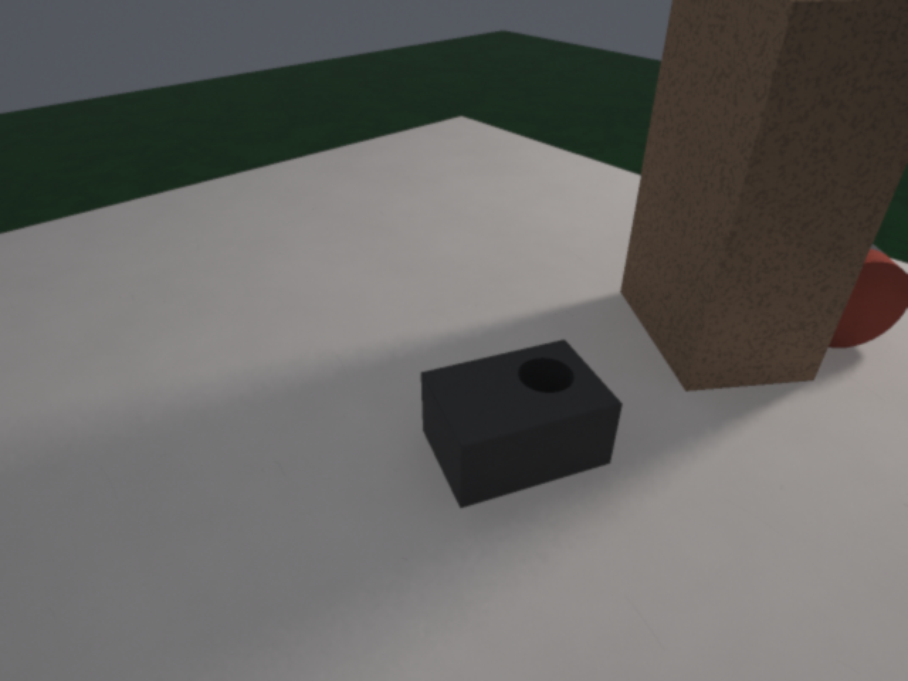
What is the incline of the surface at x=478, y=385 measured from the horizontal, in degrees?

0

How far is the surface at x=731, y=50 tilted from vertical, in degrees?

0

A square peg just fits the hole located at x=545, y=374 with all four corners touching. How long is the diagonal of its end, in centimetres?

2.5

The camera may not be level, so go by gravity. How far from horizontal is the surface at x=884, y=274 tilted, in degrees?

90

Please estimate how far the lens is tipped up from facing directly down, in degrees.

54

